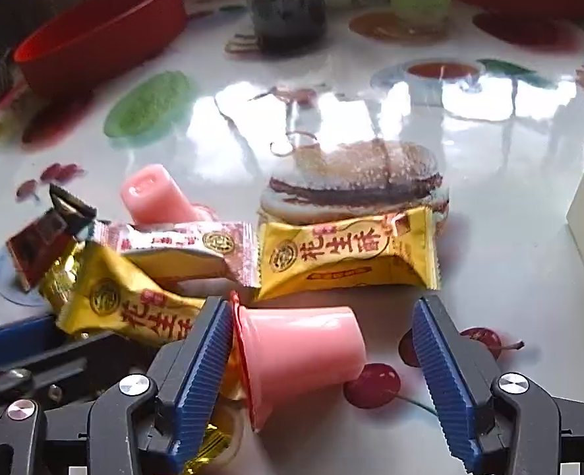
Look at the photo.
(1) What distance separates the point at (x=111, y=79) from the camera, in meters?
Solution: 0.354 m.
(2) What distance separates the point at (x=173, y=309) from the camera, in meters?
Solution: 0.147 m.
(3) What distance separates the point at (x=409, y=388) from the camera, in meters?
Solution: 0.137 m.
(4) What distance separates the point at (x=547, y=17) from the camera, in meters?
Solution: 0.290 m.
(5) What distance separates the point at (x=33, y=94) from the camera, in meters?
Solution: 0.393 m.
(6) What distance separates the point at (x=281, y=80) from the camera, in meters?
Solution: 0.283 m.
